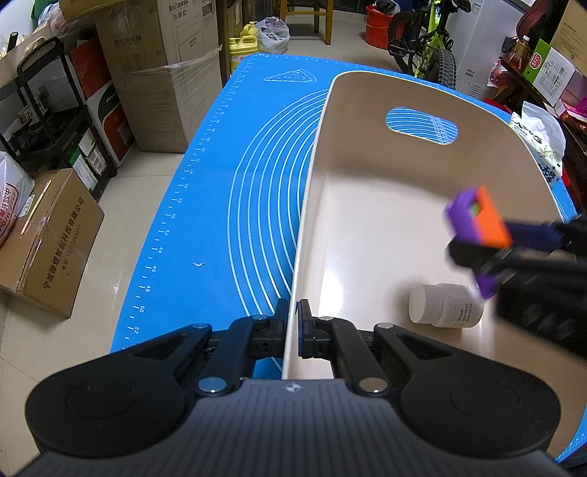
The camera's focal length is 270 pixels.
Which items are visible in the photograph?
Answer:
The photograph shows a blue mat with white markings, a large pale container, a white cylindrical object, a purple and orange object, dark gripper parts, cardboard boxes and part of a bicycle.
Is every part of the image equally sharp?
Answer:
No, the dark mechanical part at the right and the colourful object beside it appear blurred, whereas much of the rest is clearer.
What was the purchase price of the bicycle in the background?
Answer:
The purchase price of the bicycle cannot be determined from the photograph.
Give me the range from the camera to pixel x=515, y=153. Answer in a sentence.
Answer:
The image puts pixel x=515, y=153 at a depth of 19.6 centimetres.
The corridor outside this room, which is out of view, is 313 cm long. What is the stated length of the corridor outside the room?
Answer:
It is 313 cm.
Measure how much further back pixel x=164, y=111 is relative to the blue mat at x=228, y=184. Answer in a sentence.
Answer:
Along the optical axis, pixel x=164, y=111 is offset behind the blue mat at x=228, y=184 by 49.0 centimetres.
